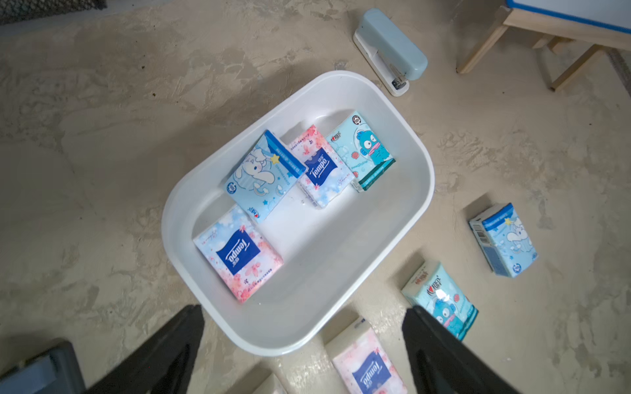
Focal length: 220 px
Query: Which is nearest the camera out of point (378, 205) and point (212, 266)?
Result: Point (212, 266).
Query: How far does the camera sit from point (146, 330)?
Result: 8.4 in.
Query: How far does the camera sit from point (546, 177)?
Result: 13.3 in.
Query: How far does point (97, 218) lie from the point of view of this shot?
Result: 8.7 in.
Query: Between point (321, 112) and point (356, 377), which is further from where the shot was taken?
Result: Point (321, 112).
